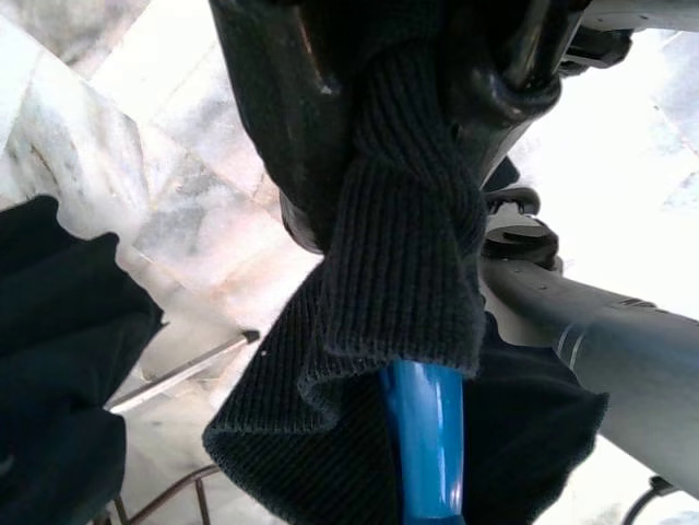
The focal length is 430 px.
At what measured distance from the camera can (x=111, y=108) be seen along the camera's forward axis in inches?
32.73

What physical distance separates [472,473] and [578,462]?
0.027 meters

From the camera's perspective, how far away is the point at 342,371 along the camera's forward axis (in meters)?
0.065

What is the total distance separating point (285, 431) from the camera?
8.0cm

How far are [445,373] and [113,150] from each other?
3.157 ft

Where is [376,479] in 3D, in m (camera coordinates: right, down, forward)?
(0.005, 0.040, 0.084)

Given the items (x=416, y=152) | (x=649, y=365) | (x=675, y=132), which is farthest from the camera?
(x=675, y=132)

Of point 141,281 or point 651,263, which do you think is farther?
point 141,281

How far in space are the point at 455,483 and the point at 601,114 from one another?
2.582 ft

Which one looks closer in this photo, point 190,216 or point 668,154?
point 668,154

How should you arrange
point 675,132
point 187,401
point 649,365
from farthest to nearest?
point 187,401, point 675,132, point 649,365

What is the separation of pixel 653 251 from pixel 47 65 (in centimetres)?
117.8

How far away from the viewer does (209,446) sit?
0.084 meters

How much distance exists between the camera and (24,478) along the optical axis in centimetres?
47.2

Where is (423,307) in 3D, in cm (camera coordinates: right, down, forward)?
(0.9, 0.5, 5.7)

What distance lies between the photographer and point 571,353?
266 mm

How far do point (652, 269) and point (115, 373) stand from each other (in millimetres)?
949

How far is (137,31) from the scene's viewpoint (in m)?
0.772

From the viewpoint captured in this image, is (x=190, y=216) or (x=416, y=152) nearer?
(x=416, y=152)

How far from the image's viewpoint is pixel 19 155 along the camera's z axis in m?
0.898

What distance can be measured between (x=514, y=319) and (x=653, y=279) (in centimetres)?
66.2

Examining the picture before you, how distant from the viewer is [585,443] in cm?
10.7

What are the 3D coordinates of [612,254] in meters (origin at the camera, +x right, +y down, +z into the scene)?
(0.483, -0.029, 0.802)
